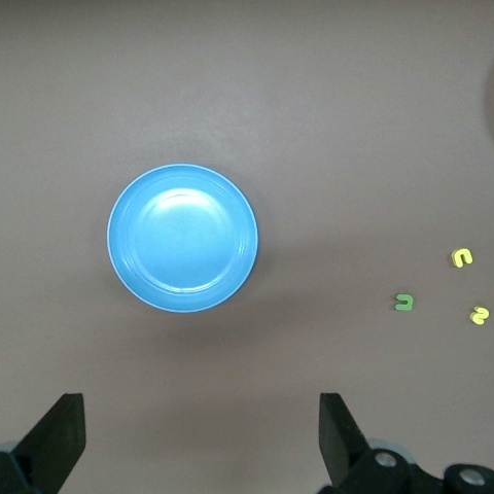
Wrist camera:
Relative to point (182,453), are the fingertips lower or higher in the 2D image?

Higher.

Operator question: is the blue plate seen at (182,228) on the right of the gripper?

No.

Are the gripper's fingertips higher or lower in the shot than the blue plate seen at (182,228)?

Lower.

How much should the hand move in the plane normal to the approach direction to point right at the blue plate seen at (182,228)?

5.3cm left, 5.9cm up.

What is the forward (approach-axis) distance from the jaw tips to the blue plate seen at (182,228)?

About 38.6cm.

